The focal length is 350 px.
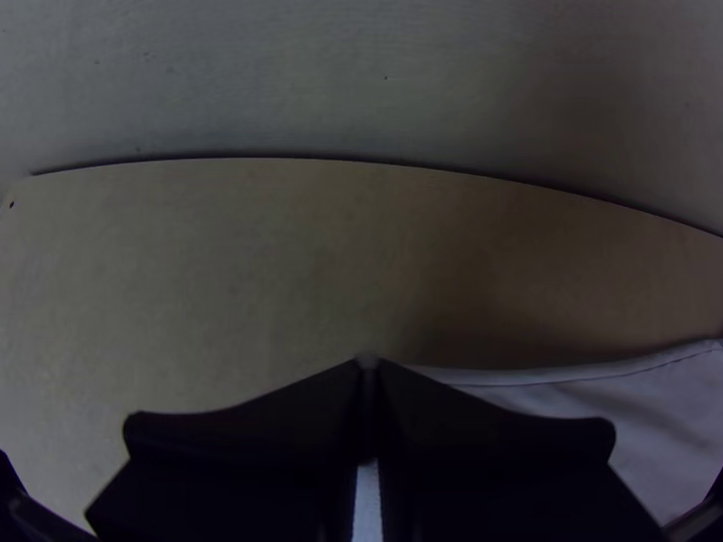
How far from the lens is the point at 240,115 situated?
0.647 feet

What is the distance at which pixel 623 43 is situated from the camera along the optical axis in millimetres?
116

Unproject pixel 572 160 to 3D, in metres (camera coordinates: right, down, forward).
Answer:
(0.152, -0.081, 0.208)

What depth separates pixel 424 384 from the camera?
2.87 inches

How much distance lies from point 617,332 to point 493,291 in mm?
98

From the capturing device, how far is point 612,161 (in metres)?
0.199

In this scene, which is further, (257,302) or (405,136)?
(405,136)

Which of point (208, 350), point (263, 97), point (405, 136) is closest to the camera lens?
point (208, 350)

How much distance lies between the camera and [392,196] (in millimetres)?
198

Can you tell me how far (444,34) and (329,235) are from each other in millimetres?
124

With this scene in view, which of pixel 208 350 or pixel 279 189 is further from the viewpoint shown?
pixel 279 189

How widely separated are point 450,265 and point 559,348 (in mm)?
82

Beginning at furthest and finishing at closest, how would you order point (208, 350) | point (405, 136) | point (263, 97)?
1. point (405, 136)
2. point (263, 97)
3. point (208, 350)

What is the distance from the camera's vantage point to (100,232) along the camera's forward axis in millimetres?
176

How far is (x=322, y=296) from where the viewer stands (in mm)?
173

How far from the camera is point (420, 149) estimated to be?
221mm

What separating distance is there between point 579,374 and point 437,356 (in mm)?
89

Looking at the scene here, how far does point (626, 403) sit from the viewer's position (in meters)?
0.160

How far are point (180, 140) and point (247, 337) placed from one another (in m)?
0.155

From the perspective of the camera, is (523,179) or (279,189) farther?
(523,179)

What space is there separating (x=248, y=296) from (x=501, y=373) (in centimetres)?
13.5

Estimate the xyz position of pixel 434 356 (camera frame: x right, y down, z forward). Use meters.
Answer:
(0.036, 0.043, 0.166)

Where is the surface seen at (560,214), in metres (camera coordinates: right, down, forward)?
(0.136, -0.039, 0.207)
